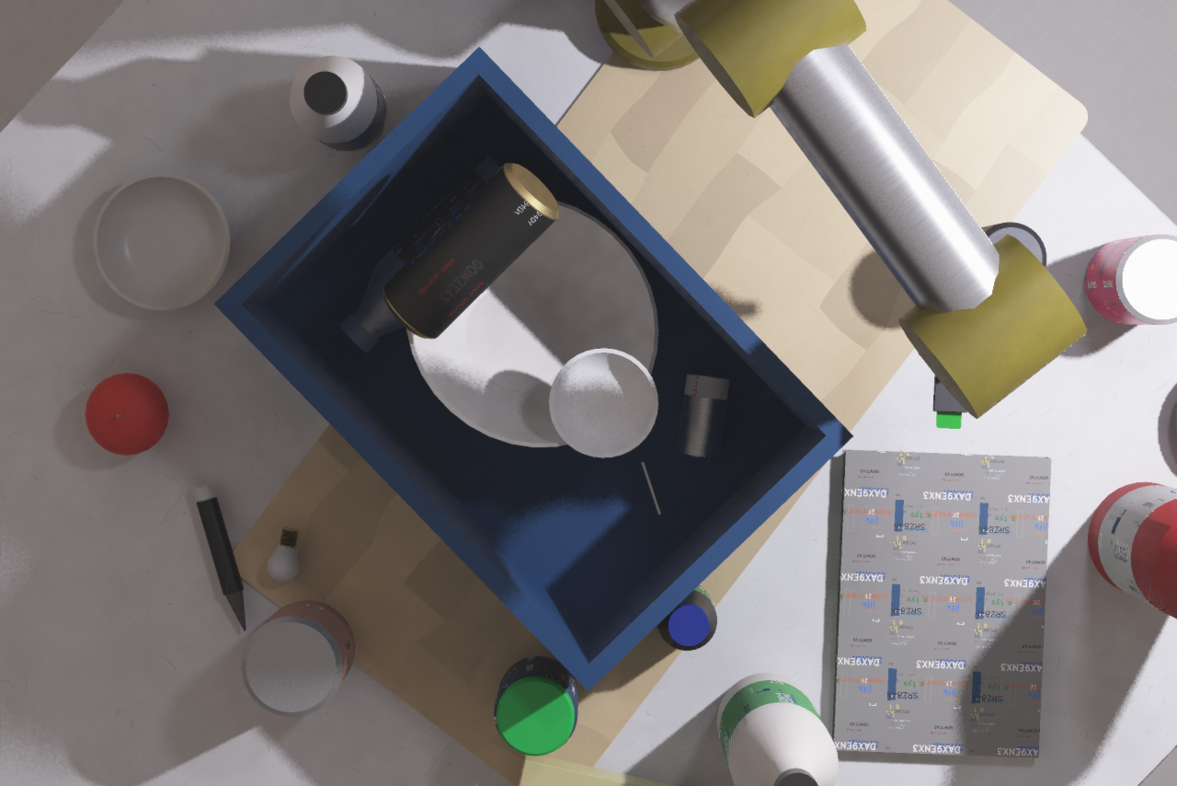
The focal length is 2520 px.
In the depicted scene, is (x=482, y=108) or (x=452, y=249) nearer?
(x=452, y=249)

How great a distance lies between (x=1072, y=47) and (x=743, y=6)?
1.45m

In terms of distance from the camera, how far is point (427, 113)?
1.77 metres

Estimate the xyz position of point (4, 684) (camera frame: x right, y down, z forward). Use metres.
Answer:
(-0.453, 0.226, 1.956)

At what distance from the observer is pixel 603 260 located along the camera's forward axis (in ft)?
6.23

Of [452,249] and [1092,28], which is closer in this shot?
[452,249]

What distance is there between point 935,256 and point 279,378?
2.120ft

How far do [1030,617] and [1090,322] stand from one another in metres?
0.23

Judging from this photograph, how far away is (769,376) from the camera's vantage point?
178.4 centimetres

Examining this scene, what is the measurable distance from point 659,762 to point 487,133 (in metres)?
0.50

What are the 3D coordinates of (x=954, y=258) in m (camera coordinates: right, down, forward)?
(0.216, -0.079, 1.485)

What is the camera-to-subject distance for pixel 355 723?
77.05 inches

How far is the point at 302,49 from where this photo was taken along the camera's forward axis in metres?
1.94

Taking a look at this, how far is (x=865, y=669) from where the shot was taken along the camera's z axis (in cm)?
193.9

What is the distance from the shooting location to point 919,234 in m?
1.48

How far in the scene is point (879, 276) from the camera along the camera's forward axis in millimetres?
1943

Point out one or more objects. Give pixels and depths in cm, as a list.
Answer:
- book [941,603]: 193.7 cm
